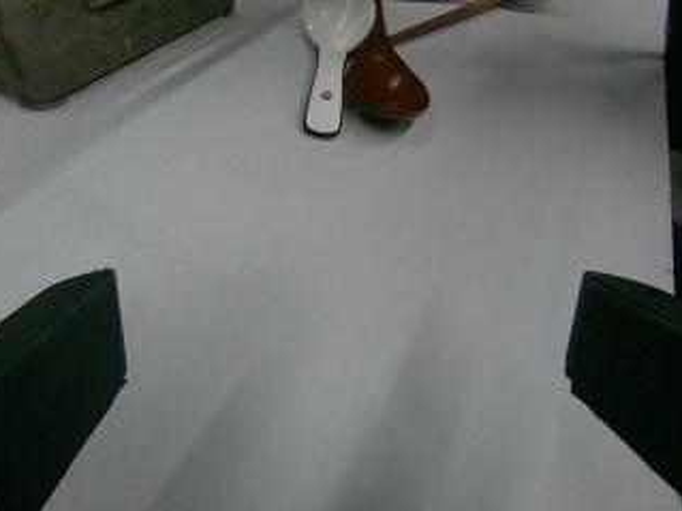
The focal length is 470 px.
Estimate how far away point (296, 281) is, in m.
0.162
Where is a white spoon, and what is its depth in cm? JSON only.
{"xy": [338, 22], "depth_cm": 26.8}
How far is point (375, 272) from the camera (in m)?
0.169
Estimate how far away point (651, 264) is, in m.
0.191
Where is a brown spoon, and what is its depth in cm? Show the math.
Pixel: (388, 90)
Opposite edges: (346, 85), (399, 57)
Apparent span = sqrt((399 - 346)**2 + (85 - 57)**2) = 60 px
Physical span ~ 2.9 cm
Distance from the camera = focal length * physical span / apparent span = 470 * 2.9 / 60 = 22.7 cm
